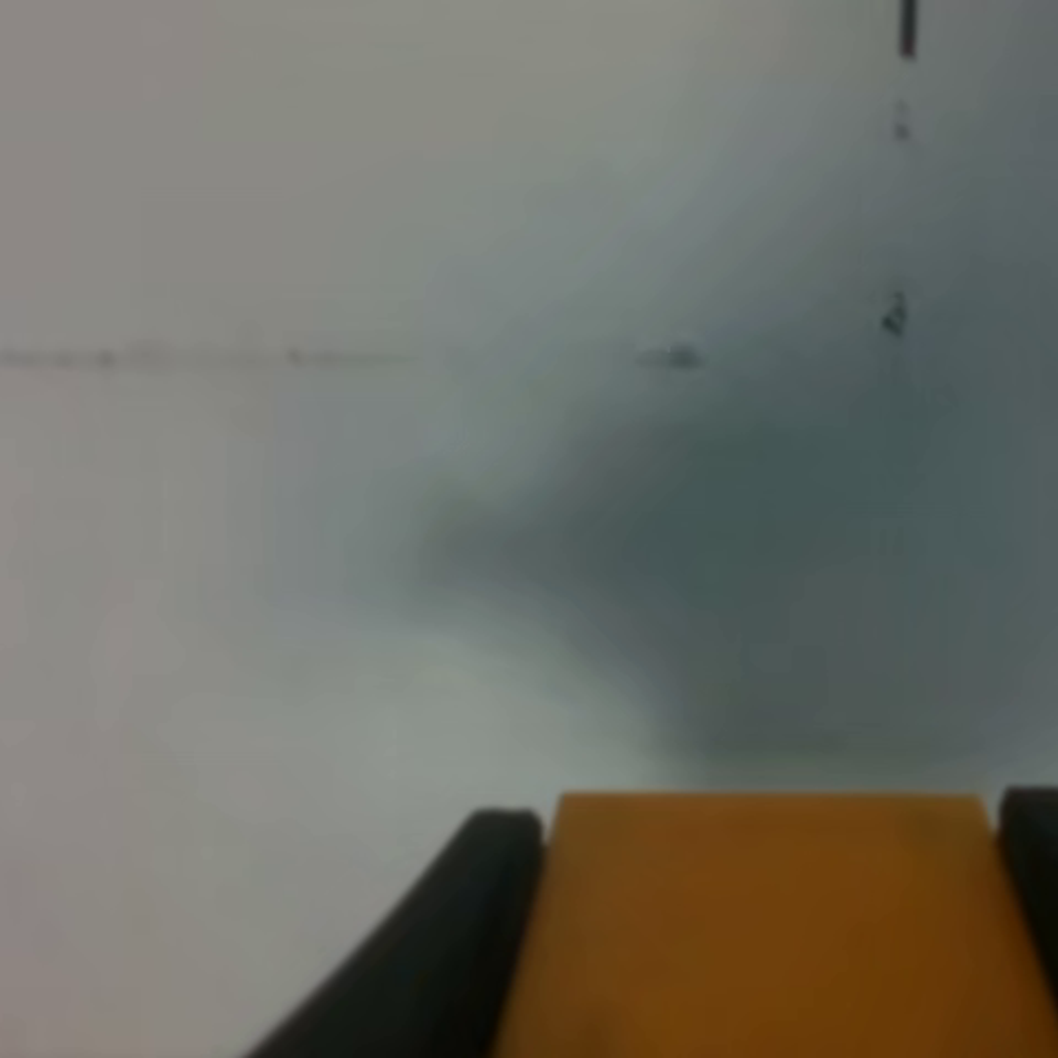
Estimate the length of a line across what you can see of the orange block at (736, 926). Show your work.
True size: about 3.9 cm
Opposite edges: (530, 926), (1023, 926)
Size in pixels = 1023 - 530 = 493 px
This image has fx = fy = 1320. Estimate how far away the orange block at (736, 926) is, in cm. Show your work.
Depth = focal length * true size / size in pixels = 1320 * 3.9 / 493 = 10.4 cm
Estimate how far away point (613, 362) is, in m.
0.18
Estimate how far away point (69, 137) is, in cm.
17.9
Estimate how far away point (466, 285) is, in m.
0.18
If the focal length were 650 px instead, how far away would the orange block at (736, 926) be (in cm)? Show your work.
Depth = focal length * true size / size in pixels = 650 * 3.9 / 493 = 5.1 cm
